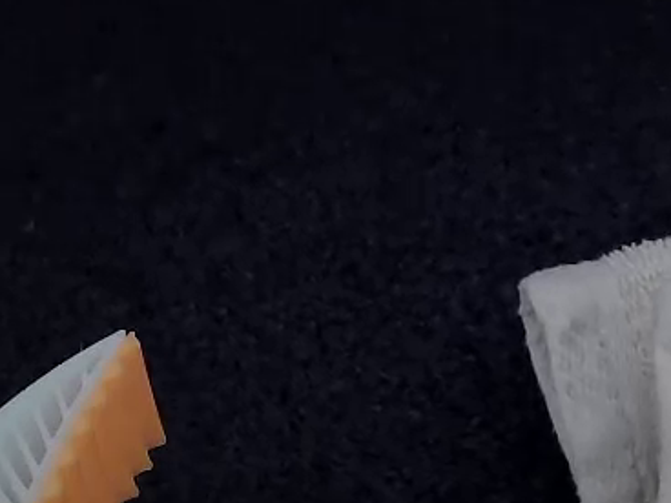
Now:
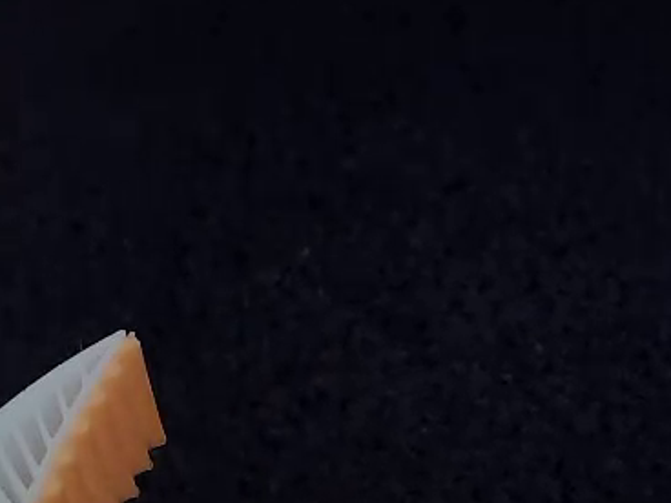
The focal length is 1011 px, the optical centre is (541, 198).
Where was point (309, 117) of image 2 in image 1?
[23, 95]
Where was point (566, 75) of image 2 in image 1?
out of view
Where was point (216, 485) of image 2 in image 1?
out of view
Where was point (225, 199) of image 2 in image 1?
out of view
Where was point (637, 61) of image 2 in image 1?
out of view
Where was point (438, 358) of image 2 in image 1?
[155, 306]
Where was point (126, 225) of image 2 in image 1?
out of view
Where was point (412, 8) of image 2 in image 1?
out of view
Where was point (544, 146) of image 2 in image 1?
[235, 73]
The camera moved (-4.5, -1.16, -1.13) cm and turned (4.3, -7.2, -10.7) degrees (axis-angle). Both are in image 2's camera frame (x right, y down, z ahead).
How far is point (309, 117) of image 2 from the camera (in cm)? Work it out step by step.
In image 1: (23, 95)
Lens distortion: too large to triangulate
Depth by eye ≈ 29.2 cm
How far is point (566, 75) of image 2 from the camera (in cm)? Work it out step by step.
In image 1: out of view, so can't triangulate
Depth by eye ≈ 29.8 cm
